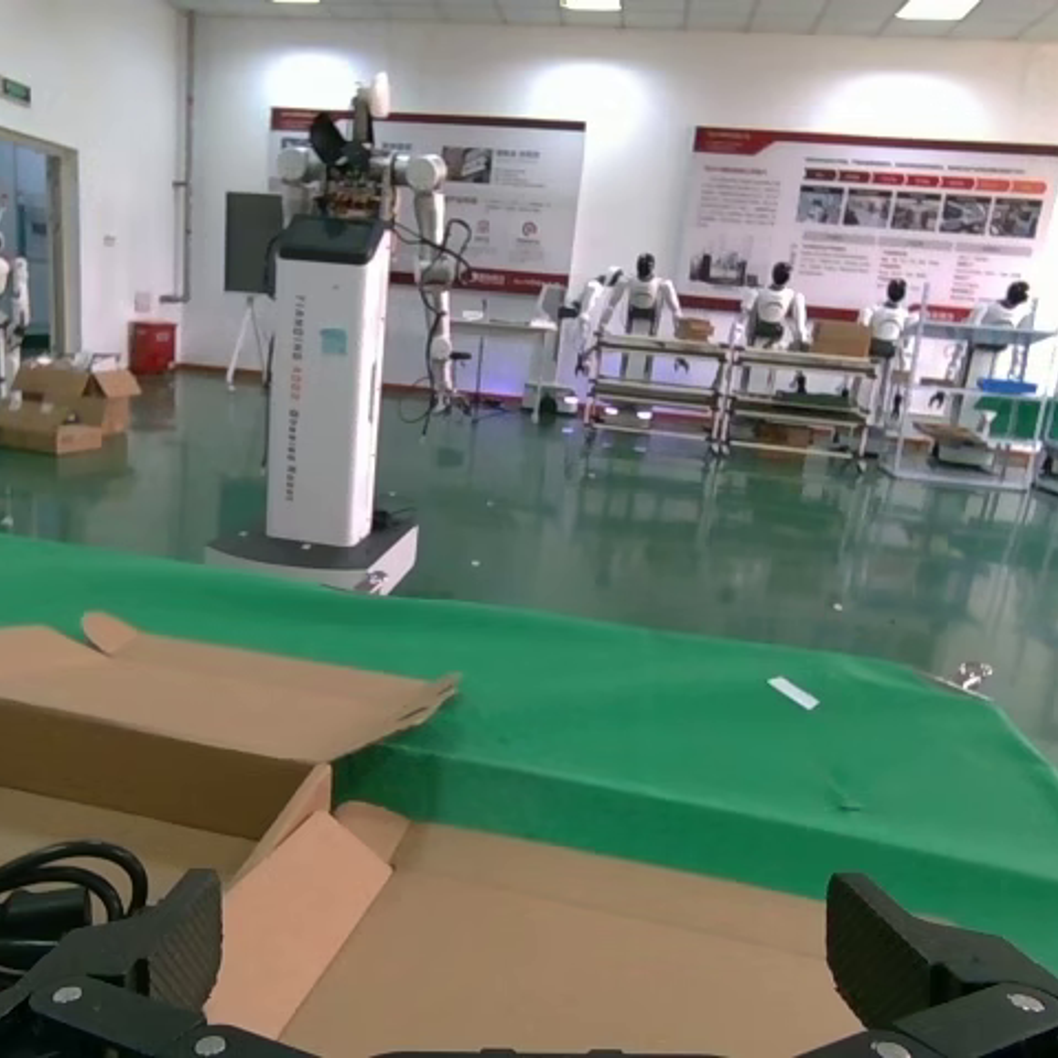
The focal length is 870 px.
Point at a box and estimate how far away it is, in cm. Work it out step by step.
Location: (838, 340)
Endpoints: (817, 336), (869, 341)
Apparent span = √((869 − 817)² + (341 − 336)²) = 52 px
Physical span ≈ 33.4 cm
Depth = focal length × physical span ÷ apparent span = 870 × 33.4 ÷ 52 = 558.8 cm
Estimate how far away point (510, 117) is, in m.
6.228
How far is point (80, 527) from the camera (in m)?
3.522
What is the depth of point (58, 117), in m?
5.824
